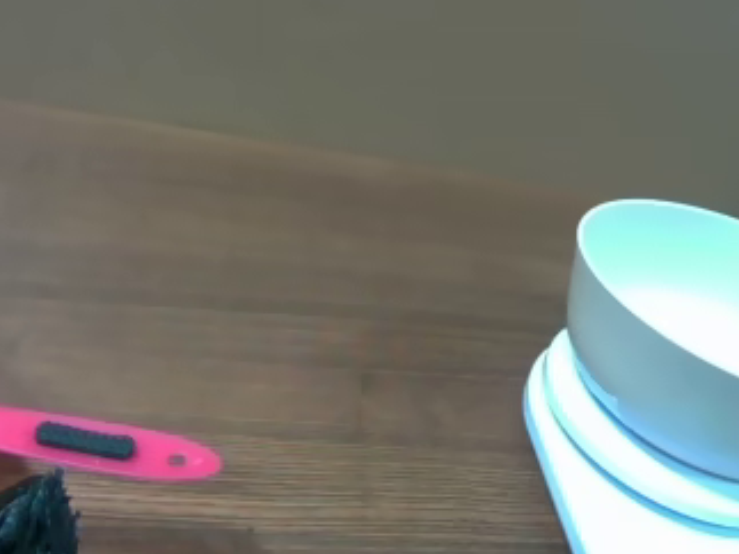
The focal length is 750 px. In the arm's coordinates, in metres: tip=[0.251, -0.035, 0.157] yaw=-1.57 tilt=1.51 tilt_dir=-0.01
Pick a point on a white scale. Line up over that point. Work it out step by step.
White scale: pixel (660, 520)
Spot straight below the gripper: below the picture
Offset right in the picture ≈ 0.132 m
Offset up in the picture ≈ 0.152 m
Picture right, in the arm's axes = (cos(yaw), sin(yaw)) = (cos(-1.57), sin(-1.57)) = (0.001, -1.000)
Picture up, in the arm's axes = (-sin(yaw), cos(yaw)) = (1.000, 0.001)
Move = offset right · picture right + offset up · picture up = 0.132 · (0.001, -1.000) + 0.152 · (1.000, 0.001) = (0.152, -0.132) m
Goal = tip + move = (0.251, -0.035) + (0.152, -0.132) = (0.403, -0.167) m
Length of the move = √(0.152² + (-0.132)²) = 0.201 m
Lined up already (within 0.02 m)? 0.201 ≥ 0.02, so no
